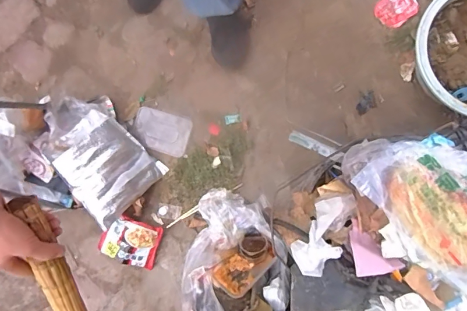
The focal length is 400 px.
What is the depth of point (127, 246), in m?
1.046
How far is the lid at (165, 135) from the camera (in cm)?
112.0
